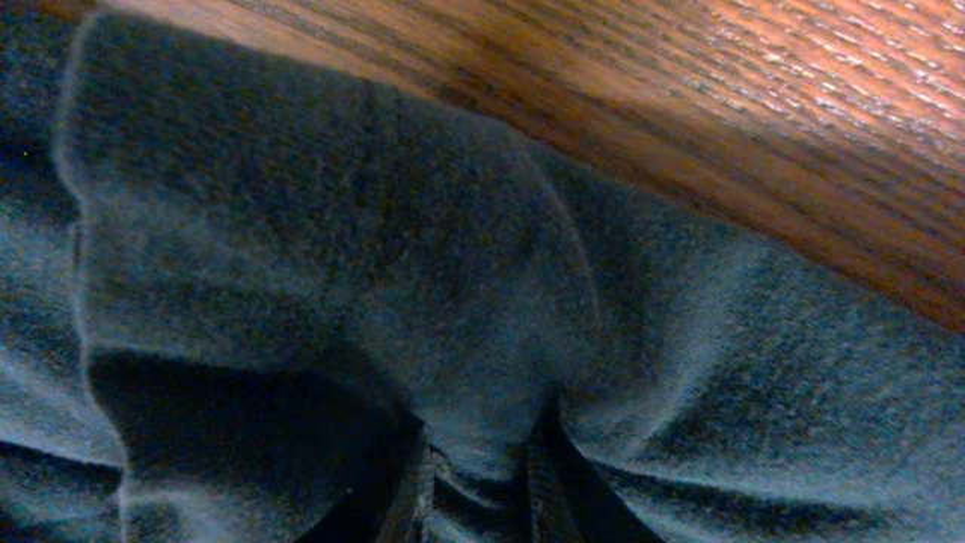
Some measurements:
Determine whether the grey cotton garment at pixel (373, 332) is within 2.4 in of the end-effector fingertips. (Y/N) Y
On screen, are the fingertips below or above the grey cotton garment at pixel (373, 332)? below
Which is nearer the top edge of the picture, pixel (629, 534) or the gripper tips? the gripper tips
